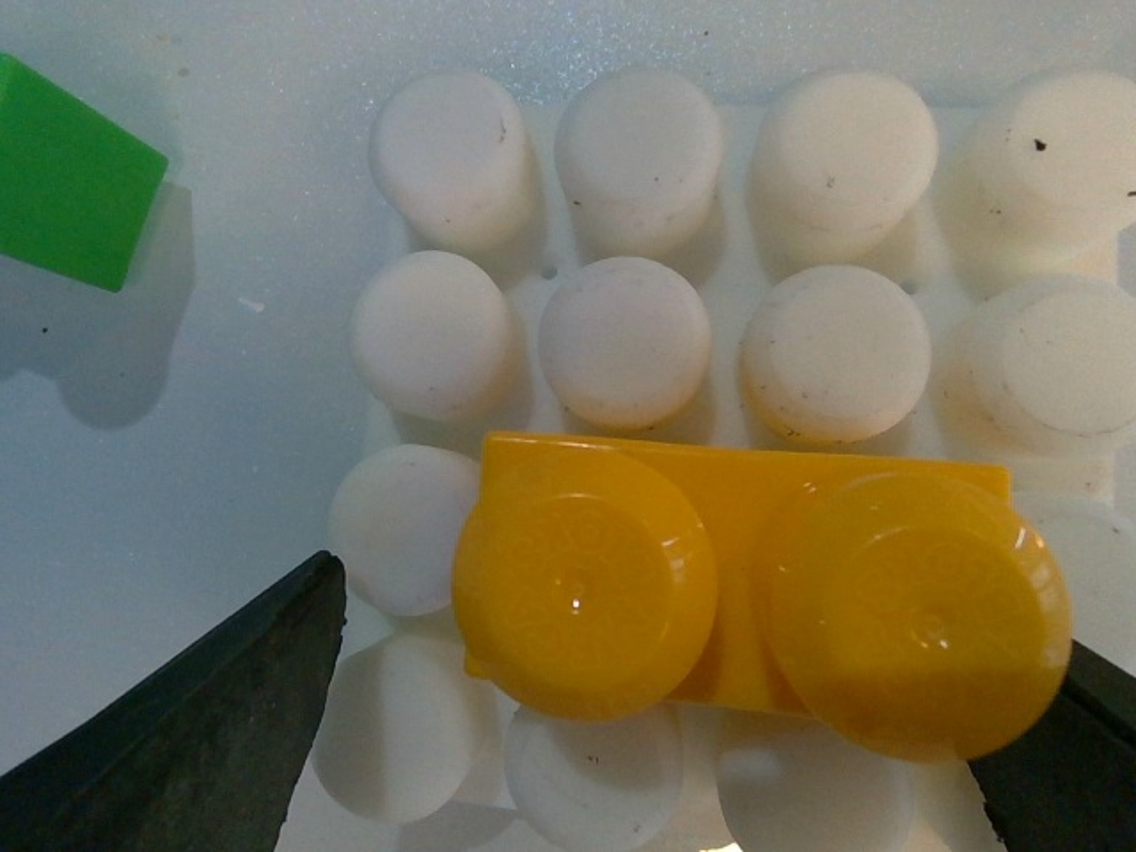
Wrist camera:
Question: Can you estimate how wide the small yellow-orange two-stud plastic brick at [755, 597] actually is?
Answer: 0.029m

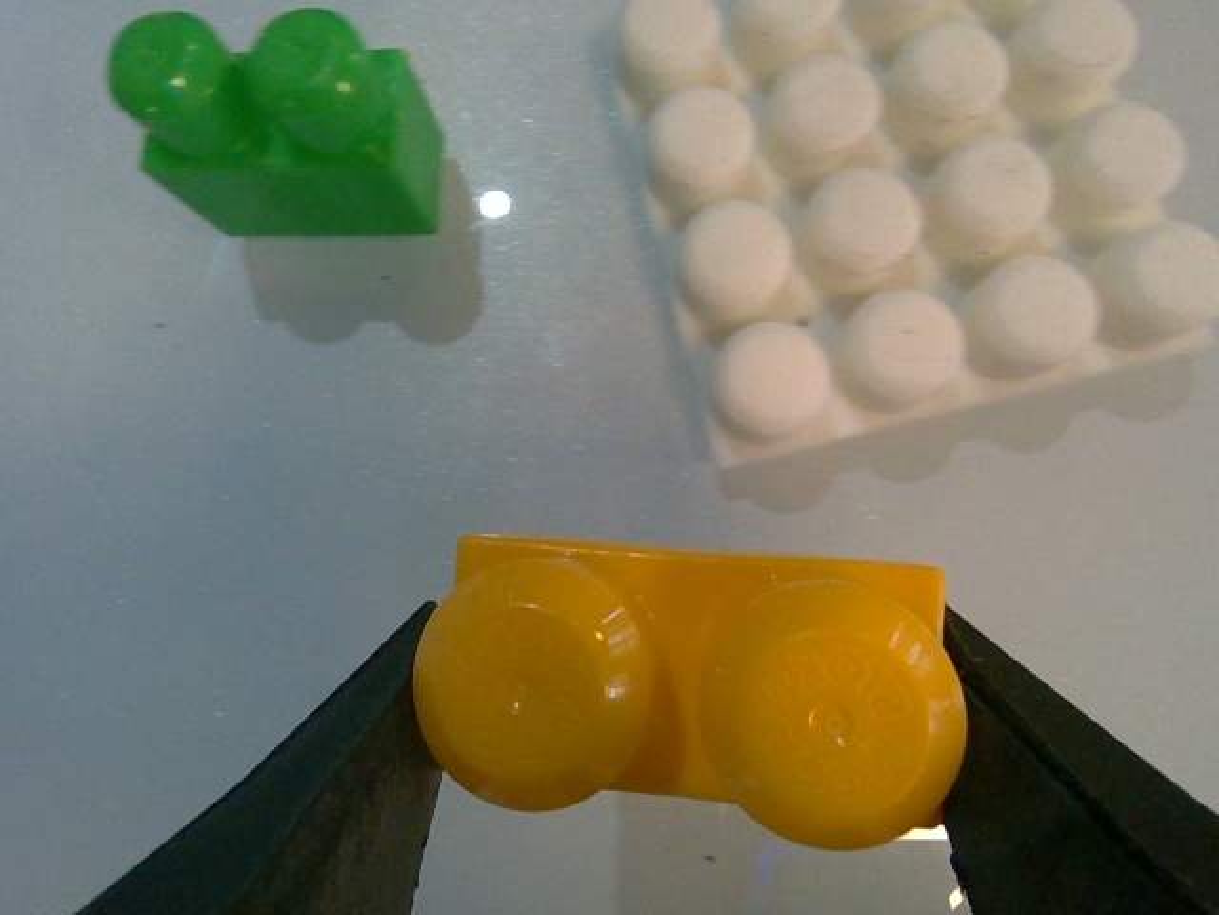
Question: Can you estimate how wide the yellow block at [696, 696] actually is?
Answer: 0.028m

